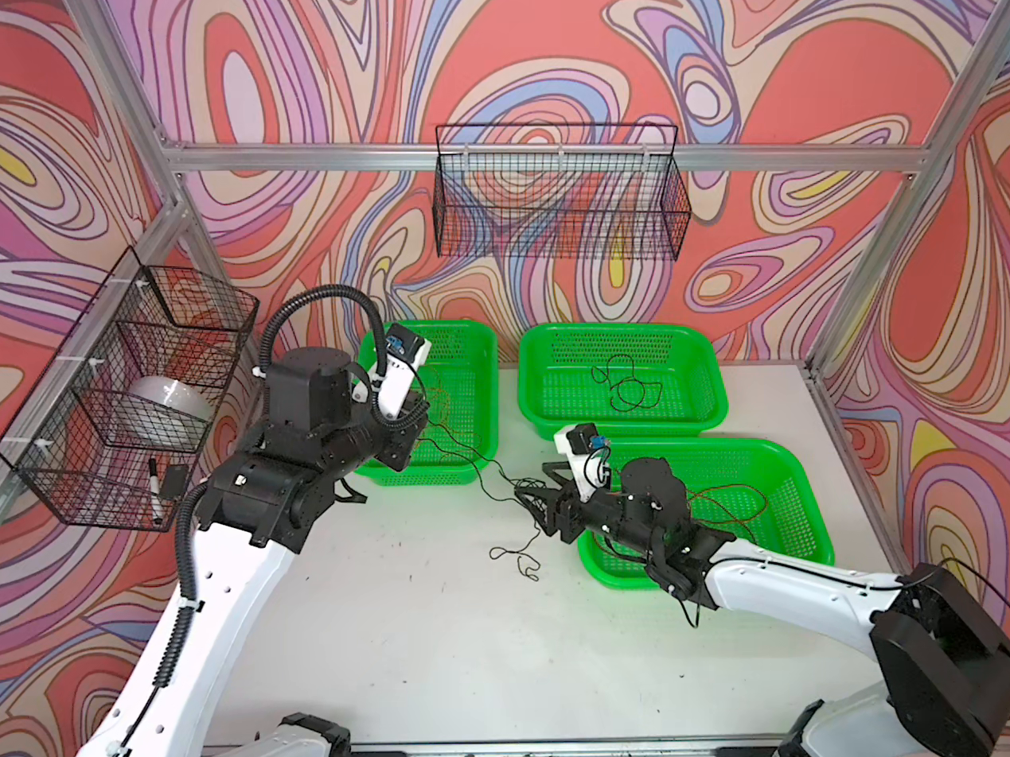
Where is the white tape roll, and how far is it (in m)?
(158, 405), 0.706 m
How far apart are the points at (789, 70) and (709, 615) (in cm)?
82.3
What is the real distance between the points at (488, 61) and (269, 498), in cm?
73.1
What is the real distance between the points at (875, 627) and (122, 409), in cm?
82.0
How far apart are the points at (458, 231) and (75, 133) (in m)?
0.558
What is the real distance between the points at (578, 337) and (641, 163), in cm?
36.6
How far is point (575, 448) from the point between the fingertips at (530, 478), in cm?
12.2
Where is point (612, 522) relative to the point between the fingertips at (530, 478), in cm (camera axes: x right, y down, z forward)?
9.8, 4.5, -9.7
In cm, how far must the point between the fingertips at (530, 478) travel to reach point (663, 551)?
22.5
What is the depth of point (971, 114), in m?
0.873
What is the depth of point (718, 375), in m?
1.100
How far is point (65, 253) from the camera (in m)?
0.727
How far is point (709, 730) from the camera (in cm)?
79.6
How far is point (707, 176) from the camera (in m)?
0.992
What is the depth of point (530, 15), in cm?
81.7
